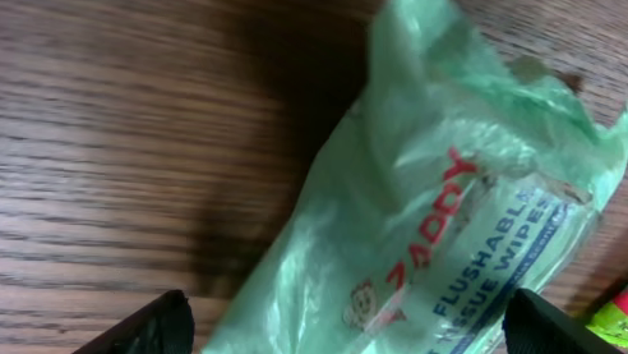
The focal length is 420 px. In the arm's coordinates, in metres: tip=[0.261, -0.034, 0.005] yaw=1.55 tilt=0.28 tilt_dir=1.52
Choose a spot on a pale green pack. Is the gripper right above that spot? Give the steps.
Pale green pack: at (465, 178)
Spot straight below the gripper: (347, 312)
Offset right in the image ~ 0.022 m
Offset up in the image ~ 0.033 m
Image right, in the arm's axes = (cos(yaw), sin(yaw)) = (cos(1.55), sin(1.55)) = (0.021, 1.000)
Image up, in the arm's axes = (-sin(yaw), cos(yaw)) = (-1.000, 0.021)
Move = offset right * image right + offset up * image up = 0.022 * (0.021, 1.000) + 0.033 * (-1.000, 0.021) = (-0.033, 0.023) m
New position = tip + move = (0.261, -0.034) + (-0.033, 0.023) = (0.228, -0.011) m
Length of the move = sqrt((-0.033)**2 + 0.023**2) = 0.040 m
Lined up (within 0.02 m)? 0.040 >= 0.02, so no
